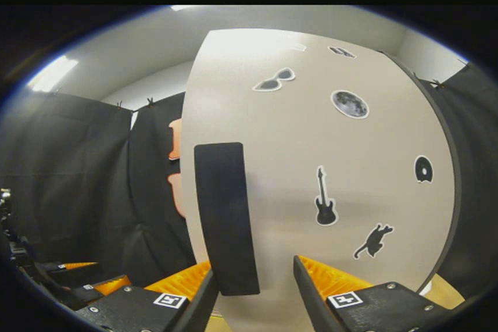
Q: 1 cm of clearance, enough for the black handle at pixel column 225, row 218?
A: No.
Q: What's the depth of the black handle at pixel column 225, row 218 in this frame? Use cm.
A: About 11.6 cm.
